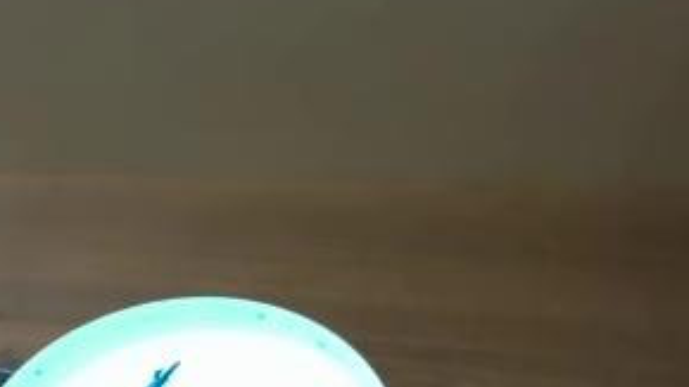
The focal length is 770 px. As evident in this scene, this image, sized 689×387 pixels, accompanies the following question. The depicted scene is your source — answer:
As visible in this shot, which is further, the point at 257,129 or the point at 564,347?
the point at 257,129

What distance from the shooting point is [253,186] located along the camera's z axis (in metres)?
0.633

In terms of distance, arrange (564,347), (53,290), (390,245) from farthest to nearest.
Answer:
(390,245), (53,290), (564,347)

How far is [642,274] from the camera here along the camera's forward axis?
0.508m

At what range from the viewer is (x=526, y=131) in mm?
614

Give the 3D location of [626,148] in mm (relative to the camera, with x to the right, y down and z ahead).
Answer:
(201, -33, 615)

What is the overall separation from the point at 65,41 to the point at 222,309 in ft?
1.096

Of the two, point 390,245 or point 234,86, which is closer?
point 390,245

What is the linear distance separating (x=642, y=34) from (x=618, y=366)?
0.853ft

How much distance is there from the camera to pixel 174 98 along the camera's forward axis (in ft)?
2.041

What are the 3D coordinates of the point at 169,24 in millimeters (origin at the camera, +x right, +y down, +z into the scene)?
(-138, -133, 596)

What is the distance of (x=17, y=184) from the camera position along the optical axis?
644 millimetres

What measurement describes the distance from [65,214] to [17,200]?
6.2 centimetres

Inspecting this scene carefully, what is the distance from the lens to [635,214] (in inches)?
22.82

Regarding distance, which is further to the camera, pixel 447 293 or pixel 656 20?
pixel 656 20

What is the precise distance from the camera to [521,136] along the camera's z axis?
0.617 m

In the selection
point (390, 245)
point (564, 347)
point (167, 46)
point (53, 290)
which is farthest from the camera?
point (167, 46)

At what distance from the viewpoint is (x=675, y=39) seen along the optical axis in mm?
579

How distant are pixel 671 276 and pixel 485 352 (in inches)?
5.70

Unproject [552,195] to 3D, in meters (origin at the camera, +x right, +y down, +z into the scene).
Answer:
(0.149, 0.002, 0.609)

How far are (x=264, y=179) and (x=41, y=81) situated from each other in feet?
0.682

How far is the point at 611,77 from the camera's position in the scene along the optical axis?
59.3 cm

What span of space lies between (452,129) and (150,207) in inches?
9.50
